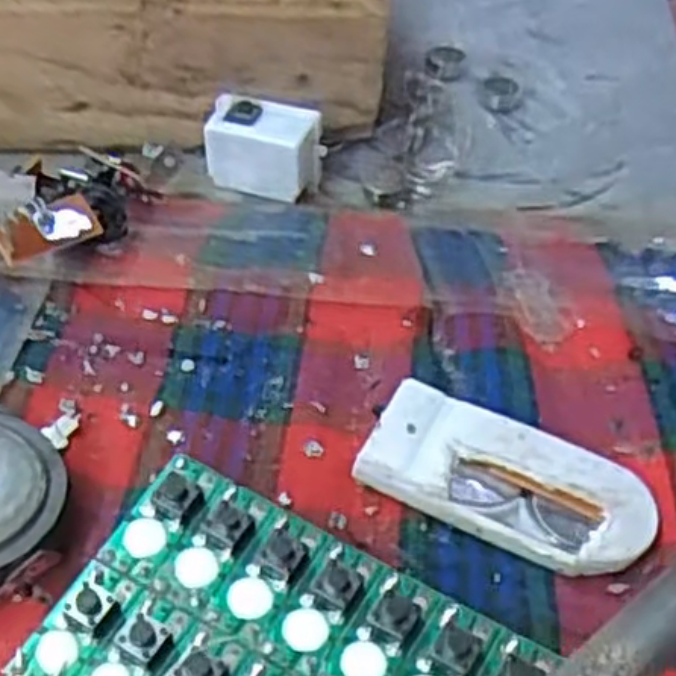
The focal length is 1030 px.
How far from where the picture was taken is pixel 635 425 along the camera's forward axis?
20.7 centimetres

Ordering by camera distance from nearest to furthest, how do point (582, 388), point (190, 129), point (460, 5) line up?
1. point (582, 388)
2. point (190, 129)
3. point (460, 5)

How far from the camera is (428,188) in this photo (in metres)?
0.268

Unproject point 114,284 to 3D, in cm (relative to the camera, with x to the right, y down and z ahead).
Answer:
(-4.8, -1.1, 22.3)

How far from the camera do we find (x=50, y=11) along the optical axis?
0.241m

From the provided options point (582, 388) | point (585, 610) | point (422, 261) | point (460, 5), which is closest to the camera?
point (585, 610)

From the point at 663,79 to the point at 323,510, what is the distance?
19.9 centimetres

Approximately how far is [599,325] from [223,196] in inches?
3.67

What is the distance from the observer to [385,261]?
0.780 ft

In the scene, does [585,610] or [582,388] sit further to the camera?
[582,388]

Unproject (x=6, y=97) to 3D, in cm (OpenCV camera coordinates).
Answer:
(-8.0, -5.7, 25.3)

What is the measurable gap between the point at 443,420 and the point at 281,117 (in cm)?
9.5

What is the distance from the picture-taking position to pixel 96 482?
182 millimetres

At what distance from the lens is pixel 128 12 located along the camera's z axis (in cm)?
24.4

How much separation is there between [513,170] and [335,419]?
0.108 m

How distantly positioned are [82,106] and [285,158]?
2.06 inches

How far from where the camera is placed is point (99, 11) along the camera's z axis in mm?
243

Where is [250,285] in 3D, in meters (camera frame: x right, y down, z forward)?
(-0.019, -0.011, 0.226)

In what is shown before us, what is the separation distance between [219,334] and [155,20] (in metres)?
0.080

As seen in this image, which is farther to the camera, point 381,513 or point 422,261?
point 422,261

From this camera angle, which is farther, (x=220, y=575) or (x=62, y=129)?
(x=62, y=129)

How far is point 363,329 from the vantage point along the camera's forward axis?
22.2cm

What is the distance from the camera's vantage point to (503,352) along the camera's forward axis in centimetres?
21.7
